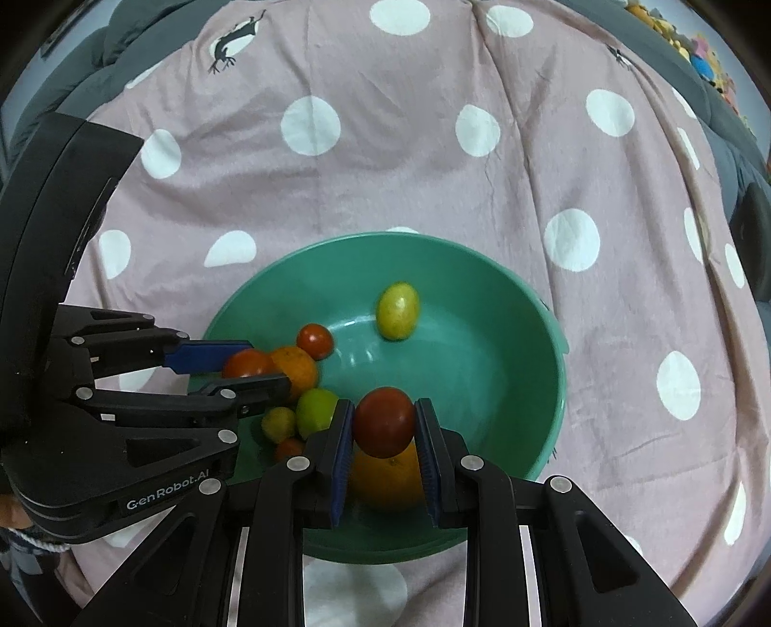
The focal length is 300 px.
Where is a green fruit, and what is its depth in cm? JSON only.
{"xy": [317, 403], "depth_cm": 17.8}
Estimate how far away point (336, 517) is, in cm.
6.7
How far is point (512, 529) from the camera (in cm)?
5.2
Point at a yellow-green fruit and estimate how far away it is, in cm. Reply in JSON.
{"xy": [397, 314], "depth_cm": 22.0}
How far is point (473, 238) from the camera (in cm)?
31.2
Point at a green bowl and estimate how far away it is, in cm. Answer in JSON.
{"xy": [485, 349], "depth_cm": 21.1}
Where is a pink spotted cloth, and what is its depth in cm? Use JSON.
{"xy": [496, 129], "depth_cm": 28.3}
